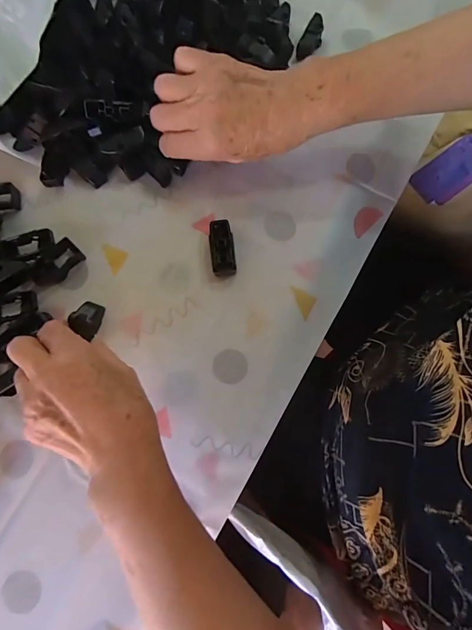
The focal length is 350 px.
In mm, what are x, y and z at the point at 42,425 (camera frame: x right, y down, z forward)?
(-133, 76, 243)

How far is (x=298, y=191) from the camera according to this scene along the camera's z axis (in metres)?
0.34

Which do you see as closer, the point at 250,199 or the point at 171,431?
the point at 171,431

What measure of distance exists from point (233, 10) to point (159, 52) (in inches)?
3.75

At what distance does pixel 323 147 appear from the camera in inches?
13.56

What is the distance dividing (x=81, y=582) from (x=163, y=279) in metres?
0.26

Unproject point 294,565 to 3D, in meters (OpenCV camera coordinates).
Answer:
(0.058, 0.246, 0.343)

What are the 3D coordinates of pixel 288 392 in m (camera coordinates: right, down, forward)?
(0.048, 0.071, 0.319)

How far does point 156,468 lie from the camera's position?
23.3 cm

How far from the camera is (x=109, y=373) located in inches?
10.17

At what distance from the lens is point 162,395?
313 mm

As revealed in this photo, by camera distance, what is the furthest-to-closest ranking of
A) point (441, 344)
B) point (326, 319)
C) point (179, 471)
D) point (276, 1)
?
1. point (276, 1)
2. point (326, 319)
3. point (179, 471)
4. point (441, 344)

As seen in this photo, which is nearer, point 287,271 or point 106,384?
point 106,384

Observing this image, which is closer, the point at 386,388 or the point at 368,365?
the point at 386,388

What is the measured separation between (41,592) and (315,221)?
1.318 feet

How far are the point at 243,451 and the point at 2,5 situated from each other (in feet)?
1.42

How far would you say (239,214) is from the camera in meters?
0.34

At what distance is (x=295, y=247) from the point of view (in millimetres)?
339

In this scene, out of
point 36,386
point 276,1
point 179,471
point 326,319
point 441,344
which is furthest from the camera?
point 276,1

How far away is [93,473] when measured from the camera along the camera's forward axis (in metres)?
0.23

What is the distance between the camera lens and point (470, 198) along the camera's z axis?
0.38 meters

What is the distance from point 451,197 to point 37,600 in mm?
557
